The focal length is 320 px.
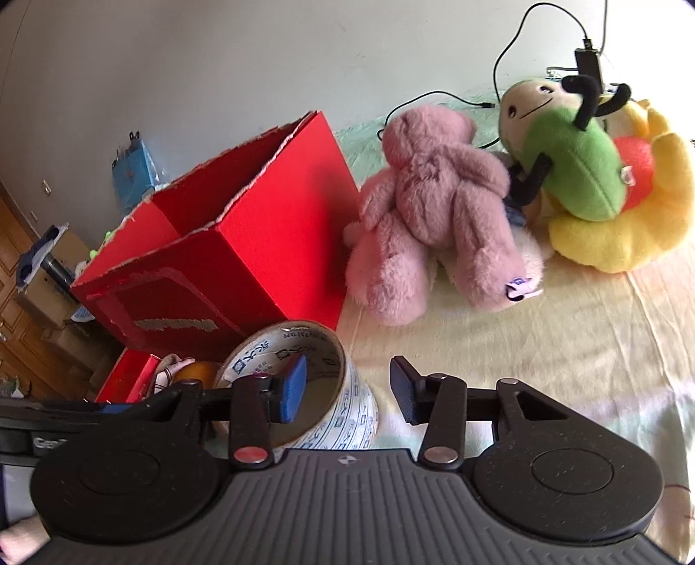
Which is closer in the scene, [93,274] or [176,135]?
[93,274]

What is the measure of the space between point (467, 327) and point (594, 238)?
0.095m

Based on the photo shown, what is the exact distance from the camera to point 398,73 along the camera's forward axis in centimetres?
53.2

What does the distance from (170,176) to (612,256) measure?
3.446 ft

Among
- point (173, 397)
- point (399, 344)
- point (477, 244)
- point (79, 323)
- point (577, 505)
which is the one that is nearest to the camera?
point (577, 505)

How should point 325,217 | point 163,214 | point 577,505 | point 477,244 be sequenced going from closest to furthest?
point 577,505
point 477,244
point 325,217
point 163,214

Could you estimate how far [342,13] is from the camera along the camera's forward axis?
45.8 centimetres

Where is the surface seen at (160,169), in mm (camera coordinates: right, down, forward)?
(-582, -343, 830)

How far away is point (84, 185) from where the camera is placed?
3.287 ft

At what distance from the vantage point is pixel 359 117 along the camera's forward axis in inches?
23.94

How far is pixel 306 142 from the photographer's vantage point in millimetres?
223

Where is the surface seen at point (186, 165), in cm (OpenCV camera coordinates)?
(-47.5, -33.9, 82.0)

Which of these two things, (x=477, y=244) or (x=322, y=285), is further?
(x=322, y=285)

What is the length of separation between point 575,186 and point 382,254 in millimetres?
117

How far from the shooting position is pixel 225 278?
0.164 metres

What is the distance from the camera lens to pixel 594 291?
0.154 metres

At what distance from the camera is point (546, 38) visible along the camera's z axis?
37.9 cm

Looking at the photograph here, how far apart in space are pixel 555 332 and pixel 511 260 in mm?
52

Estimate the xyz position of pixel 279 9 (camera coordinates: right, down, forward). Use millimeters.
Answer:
(-141, -545, 466)

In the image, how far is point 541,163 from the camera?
5.71 inches

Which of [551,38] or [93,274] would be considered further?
[551,38]

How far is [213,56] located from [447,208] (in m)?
0.725

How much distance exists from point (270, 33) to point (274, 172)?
568 millimetres
